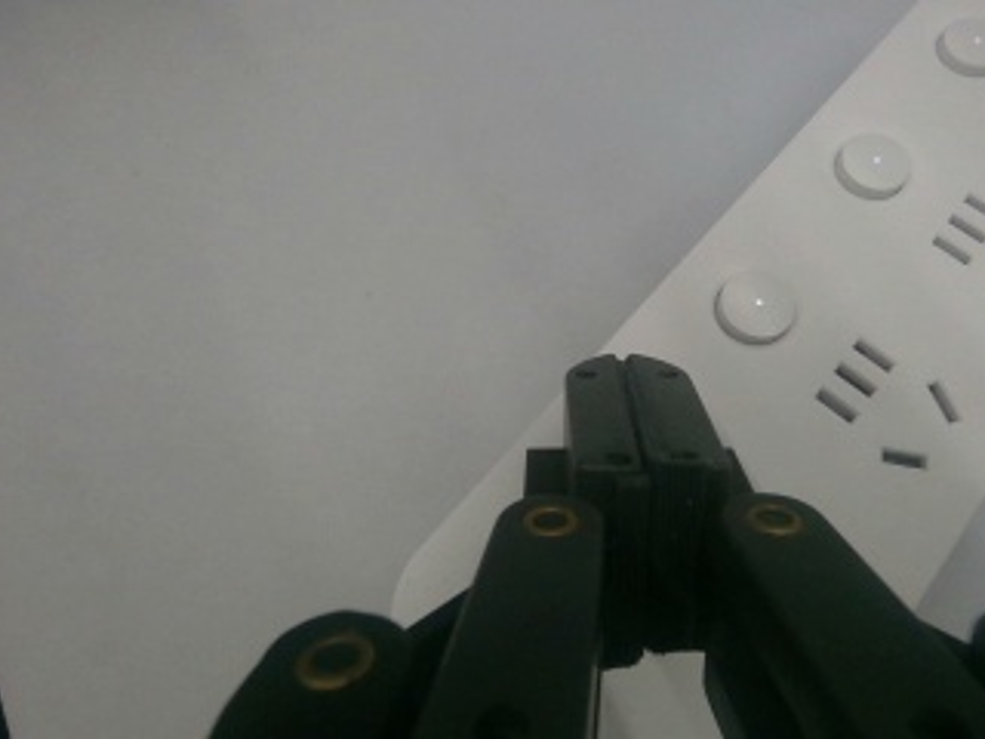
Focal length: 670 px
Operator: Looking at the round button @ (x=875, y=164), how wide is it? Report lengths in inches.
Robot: 0.5 in
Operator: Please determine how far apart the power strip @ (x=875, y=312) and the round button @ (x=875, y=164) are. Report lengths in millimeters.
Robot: 33 mm
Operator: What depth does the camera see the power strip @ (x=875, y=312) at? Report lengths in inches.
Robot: 4.9 in
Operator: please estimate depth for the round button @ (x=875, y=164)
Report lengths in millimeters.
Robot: 135 mm
